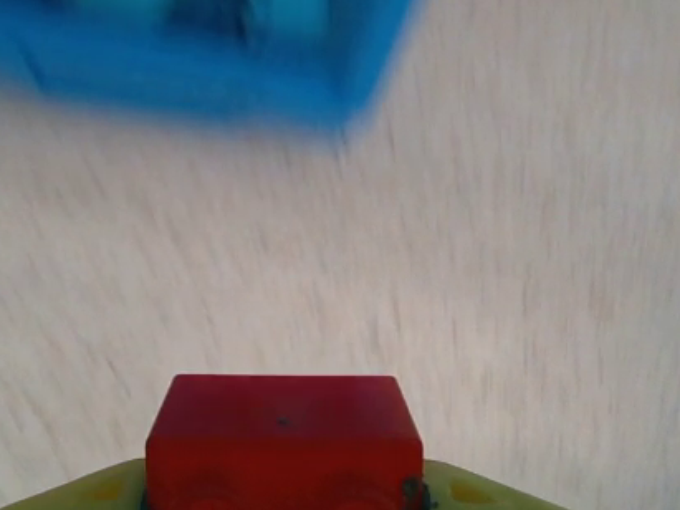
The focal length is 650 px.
Distance of the red lego at (x=280, y=436) from the lens, in metres?
Roughly 0.075 m.
distance from camera to the spot at (x=622, y=346), in metres?
The camera is 0.310 m from the spot at (x=622, y=346).
Give me the depth of the spot at (x=320, y=459). (Unit: metres)
It's 0.074 m away.
For this image, determine the depth of the spot at (x=80, y=308). (Unit: metres)
Around 0.227 m.
How far does the spot at (x=67, y=310) lie from the point of view of this shot, in metres?
The camera is 0.226 m from the spot at (x=67, y=310).
Would the spot at (x=126, y=206) be more than 0.44 m from the camera in this shot?
Nope
Judging from the image, how far is the spot at (x=126, y=206) from the red lego at (x=280, y=436), in metres?
The distance is about 0.185 m.
distance camera the spot at (x=402, y=280)
(Unit: metres)
It's 0.276 m away.
